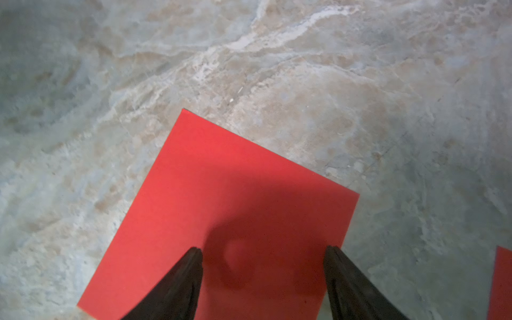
- how far left-right is the flat red paper sheet at pixel (222, 180) relative to the hand
In centimeters, please. Just the number. Positive means right.
= -2.4
- vertical gripper-frame offset to the flat red paper sheet at pixel (222, 180) (centimeters)? Just the number. Count up as positive.
= 2.7
- How far ahead of the fingertips is the flat red paper sheet at pixel (222, 180), measured along the gripper's pointing direction (centimeters)? Just the number.
= 2.9
